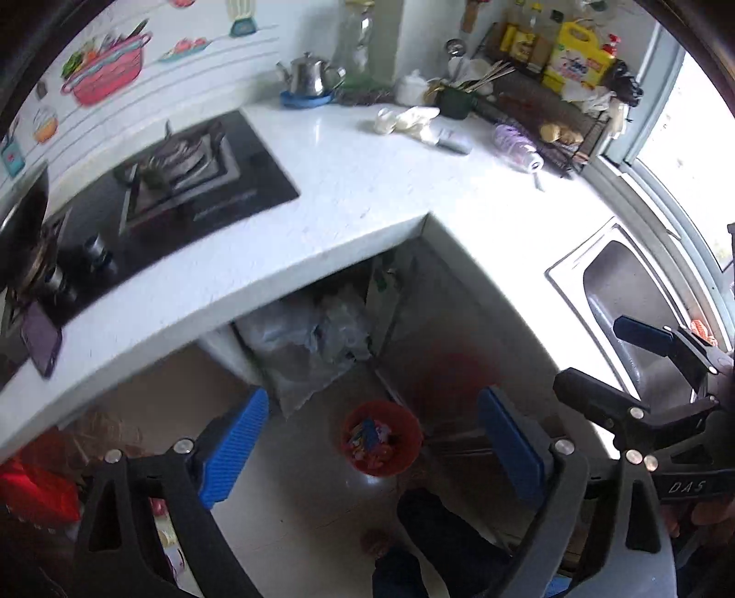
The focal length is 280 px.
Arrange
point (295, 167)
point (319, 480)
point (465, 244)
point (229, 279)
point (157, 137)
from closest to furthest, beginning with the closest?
point (229, 279) < point (465, 244) < point (295, 167) < point (157, 137) < point (319, 480)

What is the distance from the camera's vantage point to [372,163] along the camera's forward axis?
390 millimetres

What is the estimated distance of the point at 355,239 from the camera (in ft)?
1.026

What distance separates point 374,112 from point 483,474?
0.908m

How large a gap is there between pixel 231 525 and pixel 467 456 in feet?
2.805

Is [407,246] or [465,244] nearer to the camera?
[465,244]

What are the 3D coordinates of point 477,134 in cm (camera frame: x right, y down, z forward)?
(23.9, -39.2, 50.9)

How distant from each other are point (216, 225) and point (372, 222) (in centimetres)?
19.5

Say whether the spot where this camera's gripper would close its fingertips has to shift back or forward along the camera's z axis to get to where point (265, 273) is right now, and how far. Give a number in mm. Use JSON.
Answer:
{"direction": "forward", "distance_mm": 146}

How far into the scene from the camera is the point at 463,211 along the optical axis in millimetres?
354

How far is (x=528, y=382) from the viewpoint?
31.4 centimetres

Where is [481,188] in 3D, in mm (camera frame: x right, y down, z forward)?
(175, -190, 391)

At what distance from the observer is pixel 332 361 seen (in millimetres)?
891

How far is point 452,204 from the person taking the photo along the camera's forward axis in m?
0.360

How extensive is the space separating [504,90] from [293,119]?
1.925 ft

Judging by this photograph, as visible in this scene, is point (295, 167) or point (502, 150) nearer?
point (295, 167)

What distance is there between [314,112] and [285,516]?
1.187 metres

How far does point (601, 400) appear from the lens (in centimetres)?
8.4

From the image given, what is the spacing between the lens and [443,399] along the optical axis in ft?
2.015

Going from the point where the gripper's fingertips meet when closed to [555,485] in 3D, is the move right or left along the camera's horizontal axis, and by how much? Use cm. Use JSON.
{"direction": "right", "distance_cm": 5.0}

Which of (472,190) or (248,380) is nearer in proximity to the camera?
(472,190)

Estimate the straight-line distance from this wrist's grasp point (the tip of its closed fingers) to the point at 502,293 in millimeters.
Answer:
228

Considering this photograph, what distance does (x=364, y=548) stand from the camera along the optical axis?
0.715 meters

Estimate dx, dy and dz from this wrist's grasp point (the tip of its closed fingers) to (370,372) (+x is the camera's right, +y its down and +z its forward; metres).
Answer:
(0.001, 0.206, 0.922)

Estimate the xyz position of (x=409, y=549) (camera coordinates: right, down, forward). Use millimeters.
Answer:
(138, 851, 720)

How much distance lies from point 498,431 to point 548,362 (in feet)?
0.762

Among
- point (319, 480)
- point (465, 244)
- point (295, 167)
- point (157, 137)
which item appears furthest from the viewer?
point (319, 480)
